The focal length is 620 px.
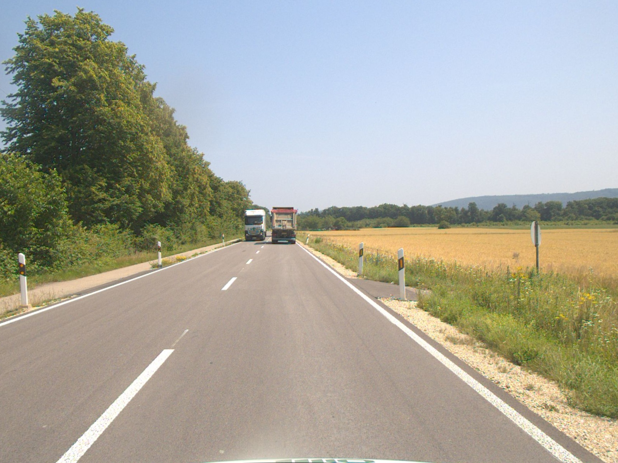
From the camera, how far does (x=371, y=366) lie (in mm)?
7065

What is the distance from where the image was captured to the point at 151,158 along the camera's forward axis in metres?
46.2

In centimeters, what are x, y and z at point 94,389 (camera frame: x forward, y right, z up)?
(596, -206, -145)

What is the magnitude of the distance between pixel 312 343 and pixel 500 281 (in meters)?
6.37

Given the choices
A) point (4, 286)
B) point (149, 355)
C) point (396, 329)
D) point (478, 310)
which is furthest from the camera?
point (4, 286)

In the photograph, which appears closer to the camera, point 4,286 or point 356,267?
point 4,286

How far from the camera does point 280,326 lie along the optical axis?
976cm

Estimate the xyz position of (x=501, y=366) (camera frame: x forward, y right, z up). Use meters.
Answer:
(7.44, 2.27, -1.52)

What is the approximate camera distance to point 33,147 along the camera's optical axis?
42.0m

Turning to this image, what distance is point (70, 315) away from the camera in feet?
38.3

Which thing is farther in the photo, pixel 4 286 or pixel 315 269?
pixel 315 269

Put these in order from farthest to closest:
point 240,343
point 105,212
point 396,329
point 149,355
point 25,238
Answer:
point 105,212, point 25,238, point 396,329, point 240,343, point 149,355

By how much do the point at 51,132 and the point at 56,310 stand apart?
30431 mm

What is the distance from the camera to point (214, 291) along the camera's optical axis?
15.2 m

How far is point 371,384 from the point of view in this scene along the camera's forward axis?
6197 mm

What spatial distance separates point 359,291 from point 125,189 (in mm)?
31198

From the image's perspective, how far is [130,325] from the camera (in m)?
10.2

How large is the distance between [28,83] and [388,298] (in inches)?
1365

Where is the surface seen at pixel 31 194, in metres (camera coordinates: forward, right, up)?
(25.06, -11.29, 1.42)

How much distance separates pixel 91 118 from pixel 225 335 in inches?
1430

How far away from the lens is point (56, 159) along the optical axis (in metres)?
41.6

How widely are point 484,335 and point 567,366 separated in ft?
8.83

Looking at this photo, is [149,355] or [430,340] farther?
[430,340]
